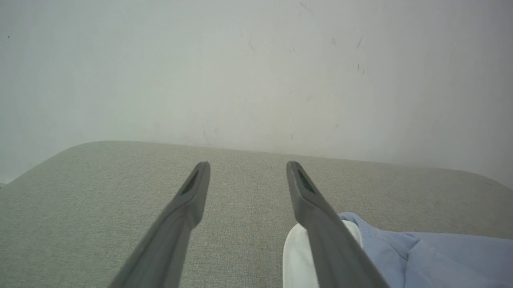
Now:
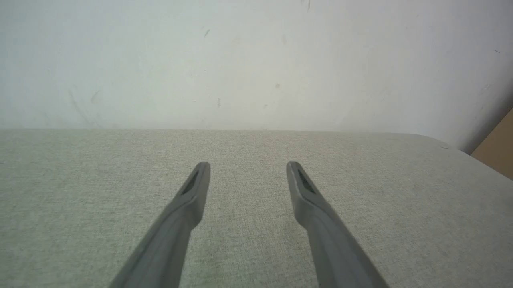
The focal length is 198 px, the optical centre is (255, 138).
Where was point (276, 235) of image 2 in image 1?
[337, 208]
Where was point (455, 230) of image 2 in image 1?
[459, 229]
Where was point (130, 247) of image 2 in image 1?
[267, 199]
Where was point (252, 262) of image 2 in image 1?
hidden
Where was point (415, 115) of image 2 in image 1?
[474, 157]
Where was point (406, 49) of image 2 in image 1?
[457, 98]
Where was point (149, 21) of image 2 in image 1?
[259, 82]
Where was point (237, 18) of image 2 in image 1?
[314, 80]
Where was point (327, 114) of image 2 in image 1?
[381, 149]
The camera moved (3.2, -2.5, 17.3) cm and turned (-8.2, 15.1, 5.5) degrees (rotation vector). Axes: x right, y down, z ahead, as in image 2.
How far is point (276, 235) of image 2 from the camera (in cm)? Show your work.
In image 1: (337, 208)
Lens distortion: small
Without the rotation = (337, 208) rotated by (8.2, -15.1, -5.5) degrees = (283, 169)
Parallax in y = 169 - 235 = -66 px
Pixels from centre = 169 - 138 = 31 px
Depth = (focal length * move down - pixels from centre * move ahead) / parallax = (198 * (-2.5) - 31 * 17.3) / (-66) = (-495 - 536.3) / (-66) = -1031.3 / (-66) = 15.6 cm
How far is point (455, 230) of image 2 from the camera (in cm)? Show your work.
In image 1: (459, 229)
Lens distortion: too large to triangulate
Estimated depth: about 17.6 cm
